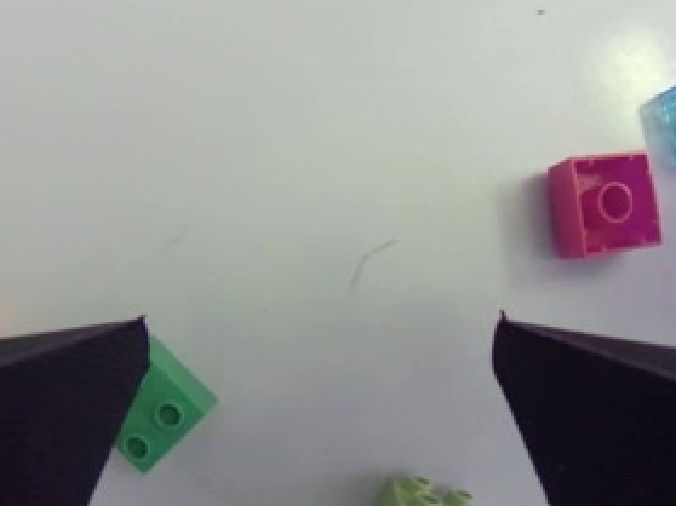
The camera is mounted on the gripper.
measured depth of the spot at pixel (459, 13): 18.1 centimetres
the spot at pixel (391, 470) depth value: 17.7 centimetres
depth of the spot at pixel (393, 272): 17.9 centimetres
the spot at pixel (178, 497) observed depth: 17.5 centimetres
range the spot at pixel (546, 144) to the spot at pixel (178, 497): 17.8 centimetres
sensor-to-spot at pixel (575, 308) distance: 17.9 centimetres
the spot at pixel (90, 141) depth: 17.8 centimetres
